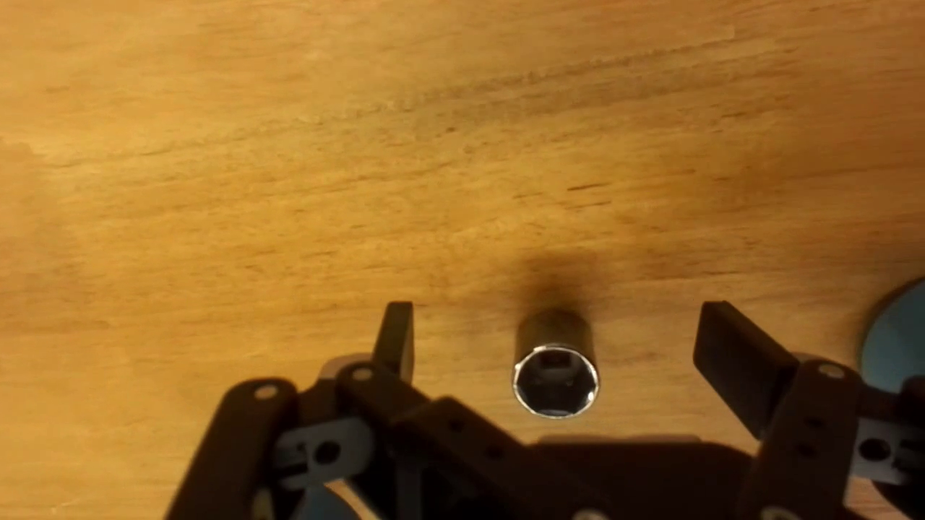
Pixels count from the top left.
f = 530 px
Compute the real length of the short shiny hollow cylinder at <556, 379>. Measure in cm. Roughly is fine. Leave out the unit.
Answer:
4
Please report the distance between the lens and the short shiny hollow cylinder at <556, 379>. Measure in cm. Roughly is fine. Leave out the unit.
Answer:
17
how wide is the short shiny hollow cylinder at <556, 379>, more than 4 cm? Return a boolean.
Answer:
false
